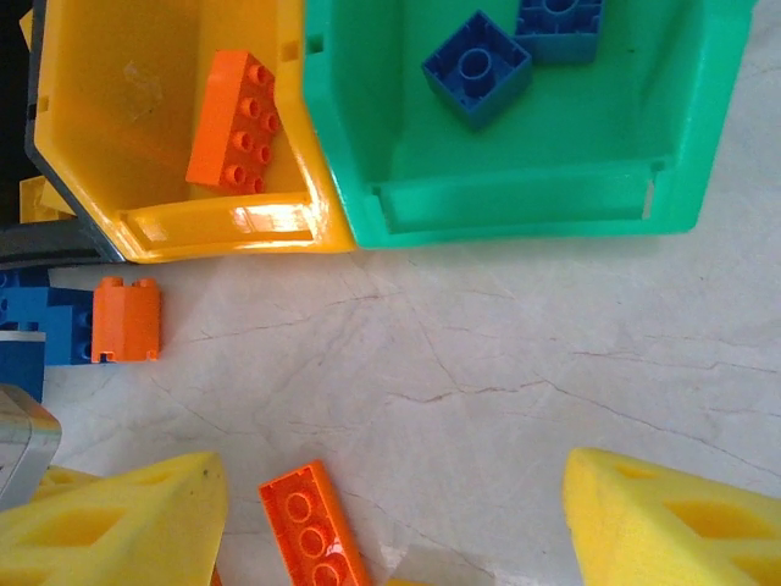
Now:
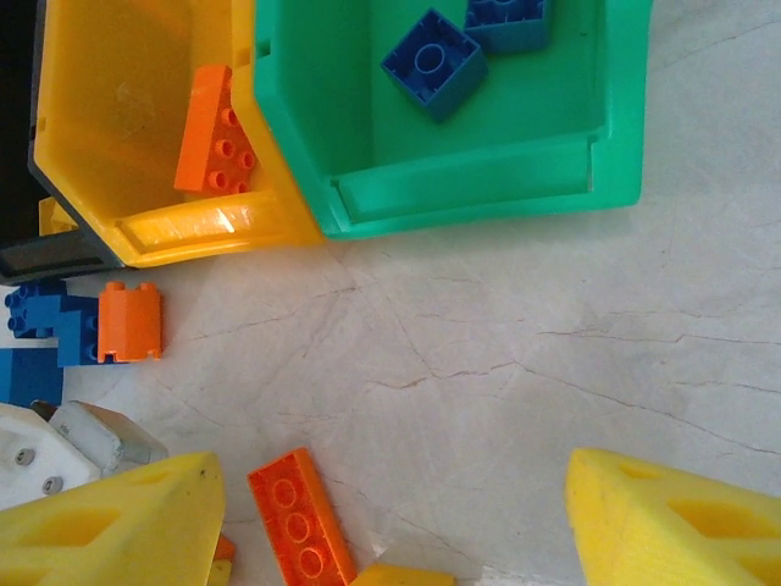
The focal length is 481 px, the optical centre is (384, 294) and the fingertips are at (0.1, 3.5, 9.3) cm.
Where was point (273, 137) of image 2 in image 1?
[318, 139]
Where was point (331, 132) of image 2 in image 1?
[371, 136]
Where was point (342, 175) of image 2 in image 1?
[384, 182]
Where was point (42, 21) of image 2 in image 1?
out of view
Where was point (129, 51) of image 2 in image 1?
[138, 28]
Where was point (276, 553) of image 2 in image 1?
[288, 569]
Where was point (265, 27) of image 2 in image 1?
[316, 20]
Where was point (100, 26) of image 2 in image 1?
out of view
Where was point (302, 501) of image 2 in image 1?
[317, 515]
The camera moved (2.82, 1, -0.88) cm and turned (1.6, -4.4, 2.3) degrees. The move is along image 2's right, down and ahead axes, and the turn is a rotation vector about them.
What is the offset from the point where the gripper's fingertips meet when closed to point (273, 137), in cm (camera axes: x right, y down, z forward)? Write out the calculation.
In image 1: (318, 139)
Lens distortion: small
Corrected for the turn = (318, 139) rotated by (-1.6, 4.4, -2.3) degrees = (350, 157)
Shift in x = 350 − 273 = 77 px
Pixels from centre = 350 − 384 = -34 px
Depth = (focal length × move right − pixels from centre × move ahead) ÷ shift = (481 × 2.82 − (-34) × (-0.88)) ÷ 77 = (1356.42 − 29.92) ÷ 77 = 1326.5 ÷ 77 = 17.2 cm
Right of the camera = (x − centre x) × depth ÷ focal length = (273 − 384) × 17.2 ÷ 481 = -4.0 cm
Down from the camera = (y − centre y) × depth ÷ focal length = (137 − 294) × 17.2 ÷ 481 = -5.6 cm
From the fingertips = (right, down, depth) − fingertips = (-4.0, -5.6, 17.2) − (0.1, 3.5, 9.3) = (-4.1, -9.1, 7.9) cm
Would closing now pinch that exact spot? no
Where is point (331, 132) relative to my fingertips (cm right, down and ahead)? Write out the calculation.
In image 1: (371, 136)
Lens distortion: small
Corrected for the turn = (371, 136) rotated by (-1.6, 4.4, -2.3) degrees = (402, 151)
Shift in x = 402 − 331 = 71 px
Pixels from centre = 402 − 384 = 18 px
Depth = (focal length × move right − pixels from centre × move ahead) ÷ shift = (481 × 2.82 − 18 × (-0.88)) ÷ 71 = (1356.42 − (-15.84)) ÷ 71 = 1372.26 ÷ 71 = 19.3 cm
Right of the camera = (x − centre x) × depth ÷ focal length = (331 − 384) × 19.3 ÷ 481 = -2.1 cm
Down from the camera = (y − centre y) × depth ÷ focal length = (132 − 294) × 19.3 ÷ 481 = -6.5 cm
From the fingertips = (right, down, depth) − fingertips = (-2.1, -6.5, 19.3) − (0.1, 3.5, 9.3) = (-2.2, -10.0, 10.0) cm
Would closing now pinch that exact spot? no
